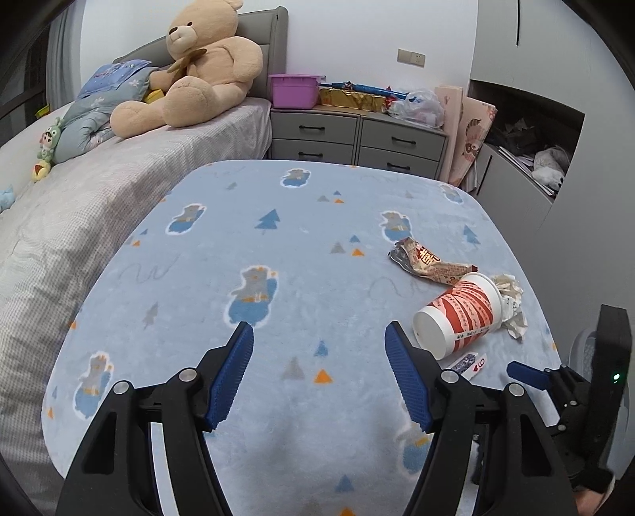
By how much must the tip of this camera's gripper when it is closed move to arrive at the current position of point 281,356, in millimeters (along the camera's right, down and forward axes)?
(-35, 45, 87)

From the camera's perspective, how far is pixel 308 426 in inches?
6.82

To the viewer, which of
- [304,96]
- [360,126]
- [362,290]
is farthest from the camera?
[360,126]

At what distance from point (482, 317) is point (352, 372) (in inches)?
5.28

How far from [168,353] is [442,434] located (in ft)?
0.80

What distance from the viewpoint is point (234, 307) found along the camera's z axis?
251 mm

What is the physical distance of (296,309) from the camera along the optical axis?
255 millimetres

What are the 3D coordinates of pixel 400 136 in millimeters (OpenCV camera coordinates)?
(415, -685, 1057)

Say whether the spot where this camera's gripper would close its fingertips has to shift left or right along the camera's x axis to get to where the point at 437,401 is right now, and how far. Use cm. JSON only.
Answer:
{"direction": "right", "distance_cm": 4.0}

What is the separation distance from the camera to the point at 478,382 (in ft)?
0.65

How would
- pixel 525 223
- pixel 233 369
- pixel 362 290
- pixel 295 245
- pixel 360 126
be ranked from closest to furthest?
pixel 233 369
pixel 362 290
pixel 295 245
pixel 525 223
pixel 360 126

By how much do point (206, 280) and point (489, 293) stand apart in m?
0.31

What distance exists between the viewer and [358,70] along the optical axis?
1.07m

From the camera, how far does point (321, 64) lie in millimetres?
1086

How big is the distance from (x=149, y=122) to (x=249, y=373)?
3.286 feet

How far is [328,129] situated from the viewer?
1087 mm

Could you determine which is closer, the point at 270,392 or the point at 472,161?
the point at 270,392

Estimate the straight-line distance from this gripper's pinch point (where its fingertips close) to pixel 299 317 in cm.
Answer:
12.0

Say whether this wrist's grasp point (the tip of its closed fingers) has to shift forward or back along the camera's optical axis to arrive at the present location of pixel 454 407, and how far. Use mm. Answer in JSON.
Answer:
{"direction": "back", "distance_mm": 72}

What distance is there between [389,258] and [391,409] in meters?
0.20

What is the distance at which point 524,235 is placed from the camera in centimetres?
68.5

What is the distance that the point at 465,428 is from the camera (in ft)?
0.17

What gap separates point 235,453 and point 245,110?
112.2 centimetres

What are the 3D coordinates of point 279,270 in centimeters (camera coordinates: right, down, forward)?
(-4.7, -0.1, 29.2)

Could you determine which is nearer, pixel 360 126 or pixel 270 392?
pixel 270 392

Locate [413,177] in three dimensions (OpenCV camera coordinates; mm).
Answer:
(223, -221, 517)

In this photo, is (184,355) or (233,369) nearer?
(233,369)
